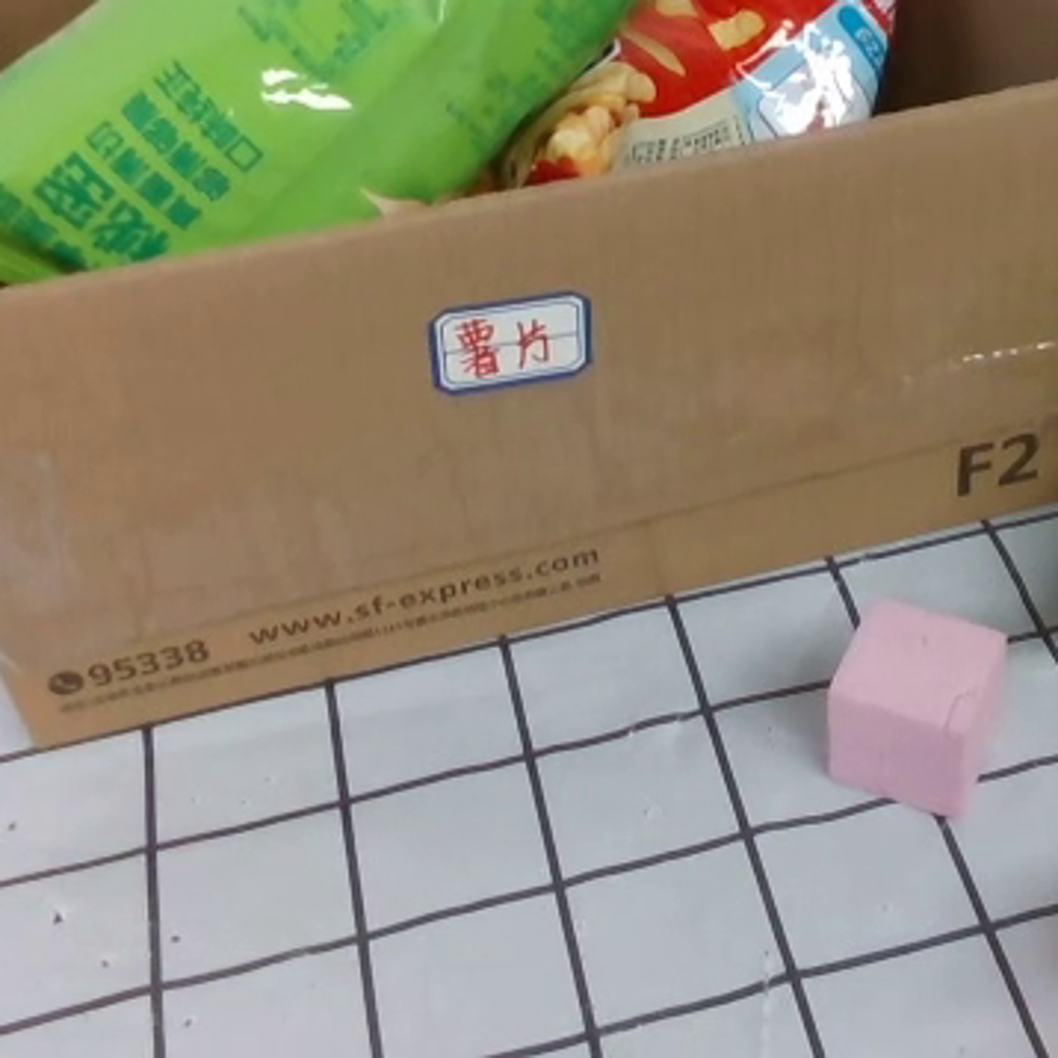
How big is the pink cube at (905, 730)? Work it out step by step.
Actual span: about 4.8 cm
Edges: (884, 796), (942, 616)
Span in the image = sqrt((942 - 884)^2 + (796 - 616)^2) = 189 px
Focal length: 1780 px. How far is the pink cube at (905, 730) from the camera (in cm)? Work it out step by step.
Distance from the camera = focal length * actual span / span in the image = 1780 * 4.8 / 189 = 45.2 cm
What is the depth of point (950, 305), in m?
0.46
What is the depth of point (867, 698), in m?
0.44
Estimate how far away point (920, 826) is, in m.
0.45
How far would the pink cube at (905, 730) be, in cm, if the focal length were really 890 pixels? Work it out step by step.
Distance from the camera = focal length * actual span / span in the image = 890 * 4.8 / 189 = 22.6 cm
